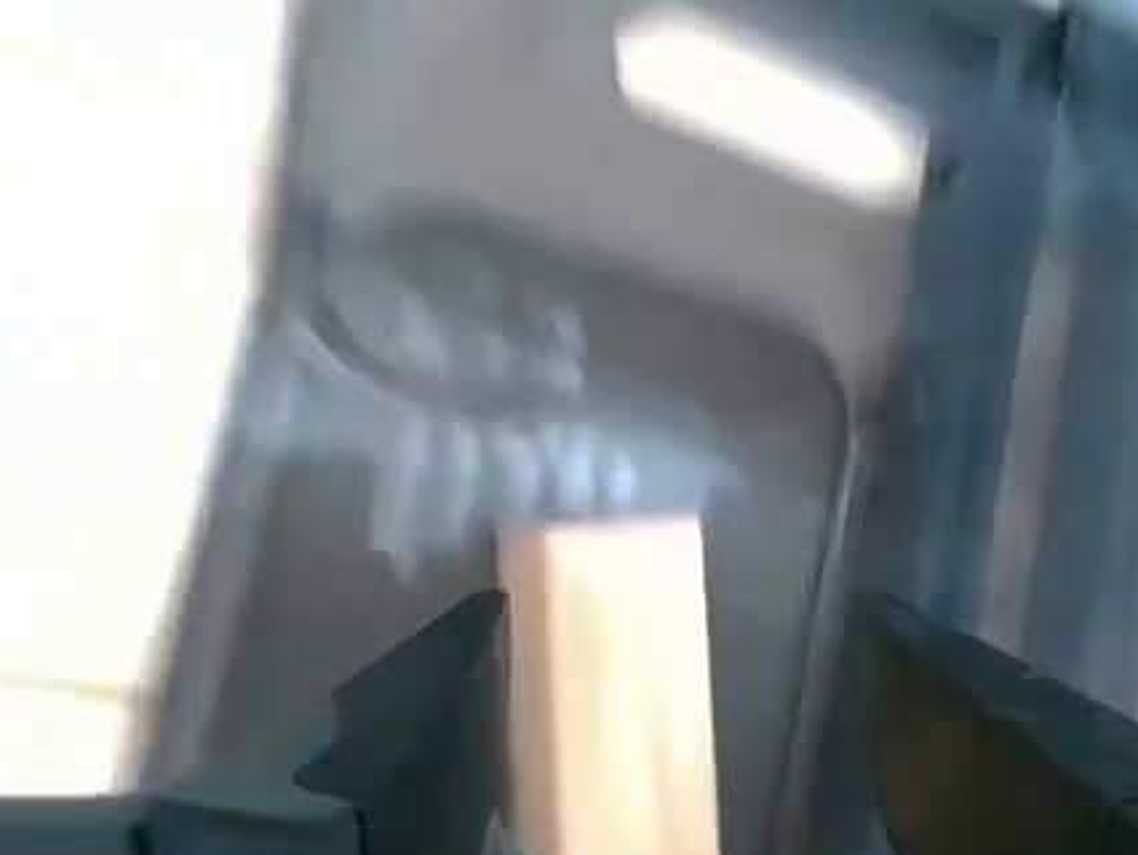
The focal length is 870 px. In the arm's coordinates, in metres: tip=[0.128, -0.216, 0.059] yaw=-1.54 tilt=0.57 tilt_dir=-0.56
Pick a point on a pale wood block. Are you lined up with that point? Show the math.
Pale wood block: at (615, 768)
Spot straight below the gripper: (596, 613)
Gap right in the picture ≈ 0.004 m
Gap up in the picture ≈ -0.025 m
Picture right, in the arm's axes = (cos(yaw), sin(yaw)) = (cos(-1.54), sin(-1.54)) = (0.031, -1.000)
Picture up, in the arm's axes = (-sin(yaw), cos(yaw)) = (1.000, 0.031)
Move = gap right × picture right + gap up × picture up = 0.004 × (0.031, -1.000) + (-0.025) × (1.000, 0.031) = (-0.025, -0.005) m
Goal = tip + move = (0.128, -0.216) + (-0.025, -0.005) = (0.103, -0.221) m
Distance to move = √((-0.025)² + (-0.005)²) = 0.025 m
Lined up (within 0.02 m)? 0.025 ≥ 0.02, so no
